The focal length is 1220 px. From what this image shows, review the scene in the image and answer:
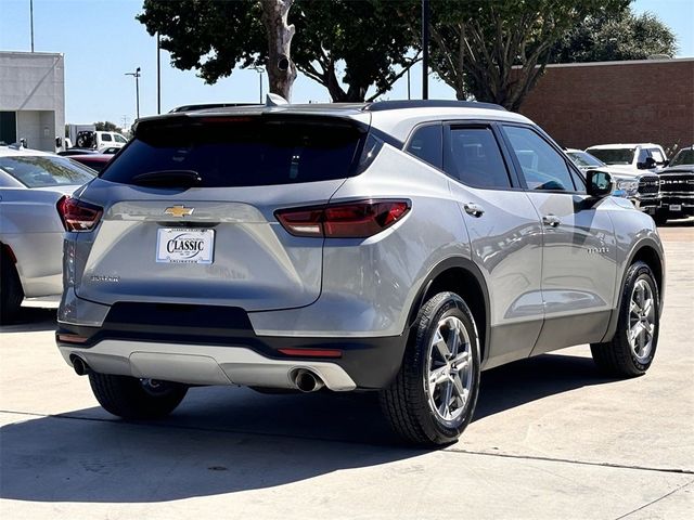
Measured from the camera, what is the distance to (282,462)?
6148 millimetres

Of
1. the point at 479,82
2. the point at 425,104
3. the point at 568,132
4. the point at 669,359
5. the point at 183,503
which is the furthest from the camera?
the point at 568,132

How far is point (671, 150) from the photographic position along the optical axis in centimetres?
5072

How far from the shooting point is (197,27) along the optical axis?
5016 cm

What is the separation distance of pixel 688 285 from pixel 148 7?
128 feet

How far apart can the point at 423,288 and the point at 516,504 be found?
4.09 feet

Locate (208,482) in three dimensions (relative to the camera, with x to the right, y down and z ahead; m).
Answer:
(-0.65, 1.05, 5.76)

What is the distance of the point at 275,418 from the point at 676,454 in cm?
234

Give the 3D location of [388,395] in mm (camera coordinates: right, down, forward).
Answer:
(208, 678, 6086)

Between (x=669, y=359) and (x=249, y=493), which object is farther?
(x=669, y=359)

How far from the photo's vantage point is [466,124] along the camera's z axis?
23.4 feet

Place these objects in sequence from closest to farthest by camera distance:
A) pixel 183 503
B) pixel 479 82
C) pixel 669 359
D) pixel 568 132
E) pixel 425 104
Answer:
pixel 183 503, pixel 425 104, pixel 669 359, pixel 479 82, pixel 568 132

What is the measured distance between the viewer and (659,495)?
216 inches

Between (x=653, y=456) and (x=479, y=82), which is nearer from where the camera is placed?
(x=653, y=456)

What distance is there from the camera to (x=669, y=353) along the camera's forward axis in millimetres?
9500

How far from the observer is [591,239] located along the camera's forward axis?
7832 millimetres

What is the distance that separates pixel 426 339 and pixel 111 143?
54447 millimetres

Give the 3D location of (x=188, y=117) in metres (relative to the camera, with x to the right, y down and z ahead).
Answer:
(-0.83, -0.74, 6.38)

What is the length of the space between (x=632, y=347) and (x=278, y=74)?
16127mm

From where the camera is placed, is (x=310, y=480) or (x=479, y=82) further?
(x=479, y=82)

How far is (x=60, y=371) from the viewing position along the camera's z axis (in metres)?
8.92

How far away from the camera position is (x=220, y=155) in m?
6.23

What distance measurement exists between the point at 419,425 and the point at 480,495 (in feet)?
2.41
